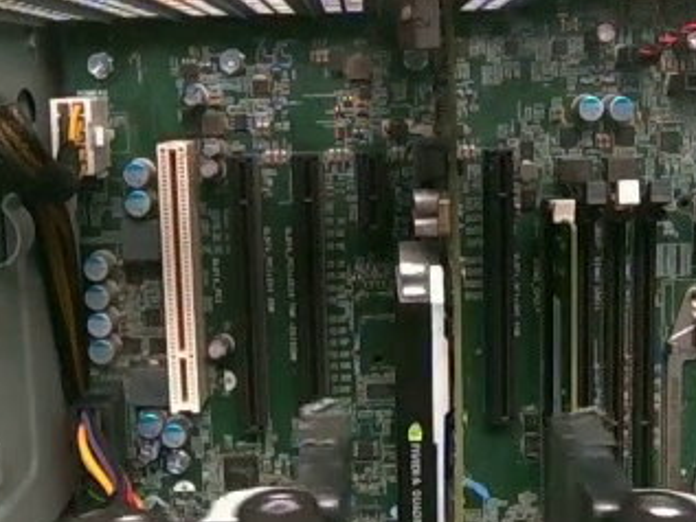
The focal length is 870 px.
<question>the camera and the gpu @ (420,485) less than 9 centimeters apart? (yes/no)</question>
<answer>No</answer>
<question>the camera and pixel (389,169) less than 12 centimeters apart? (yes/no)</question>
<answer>No</answer>
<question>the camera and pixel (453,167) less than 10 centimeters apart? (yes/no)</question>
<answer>No</answer>
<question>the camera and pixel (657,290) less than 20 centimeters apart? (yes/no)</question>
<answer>No</answer>
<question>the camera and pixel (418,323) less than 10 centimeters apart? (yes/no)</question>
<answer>No</answer>
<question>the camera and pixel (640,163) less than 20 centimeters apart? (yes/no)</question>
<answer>No</answer>
